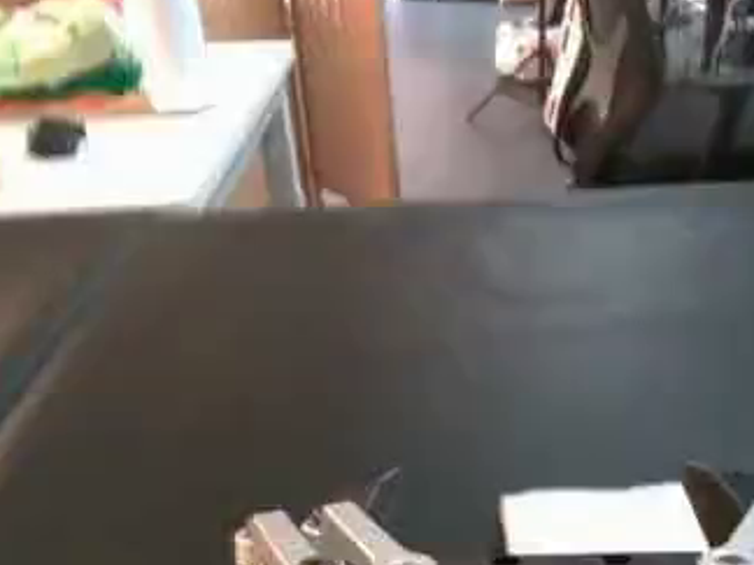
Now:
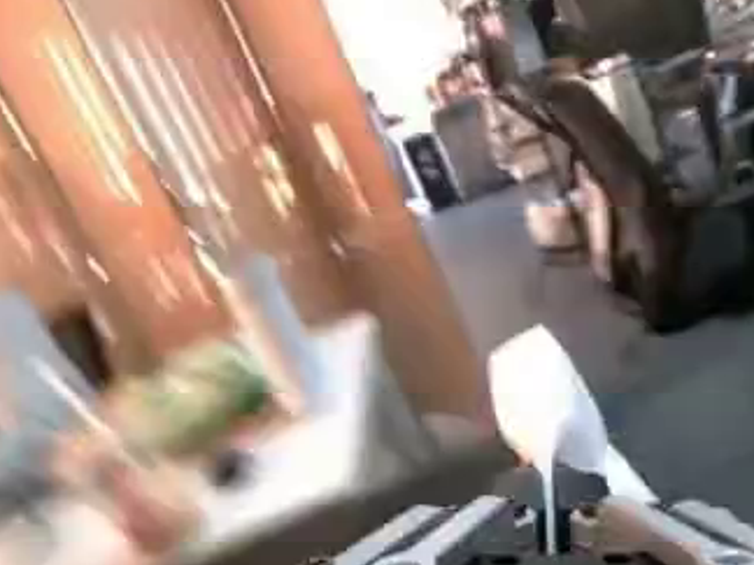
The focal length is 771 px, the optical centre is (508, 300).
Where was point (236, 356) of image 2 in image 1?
[108, 20]
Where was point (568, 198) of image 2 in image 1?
[545, 33]
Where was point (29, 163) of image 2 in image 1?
out of view
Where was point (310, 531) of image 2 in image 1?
[119, 230]
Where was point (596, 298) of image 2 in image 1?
[535, 139]
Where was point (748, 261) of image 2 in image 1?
[701, 152]
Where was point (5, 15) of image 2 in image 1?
out of view
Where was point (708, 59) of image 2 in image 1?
out of view
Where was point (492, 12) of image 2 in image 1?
out of view
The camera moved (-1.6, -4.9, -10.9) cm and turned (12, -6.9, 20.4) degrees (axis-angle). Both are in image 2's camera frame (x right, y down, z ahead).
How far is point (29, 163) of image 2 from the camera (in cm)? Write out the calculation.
Same point in image 1: out of view, so can't triangulate
Depth ≈ 223.0 cm
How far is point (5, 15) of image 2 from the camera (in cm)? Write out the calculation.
Same point in image 1: out of view, so can't triangulate
Depth ≈ 197.1 cm
